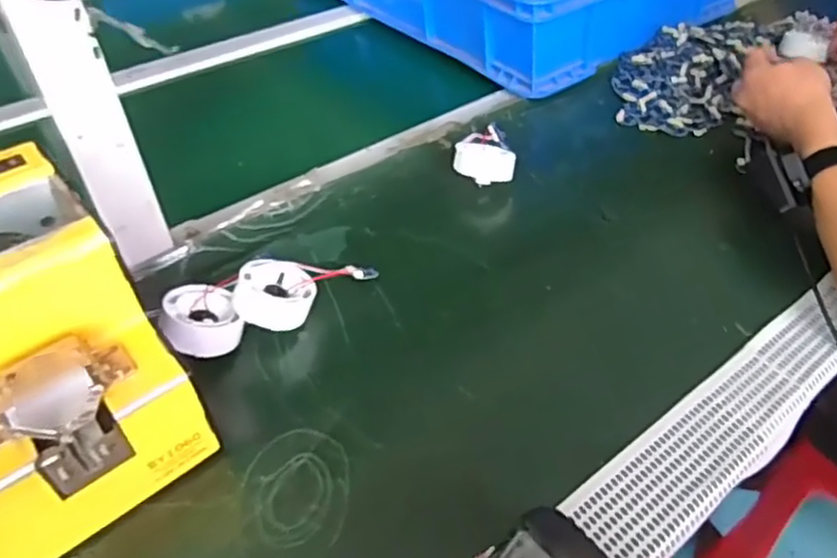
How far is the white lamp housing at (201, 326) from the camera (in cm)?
47.1
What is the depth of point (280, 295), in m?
0.478
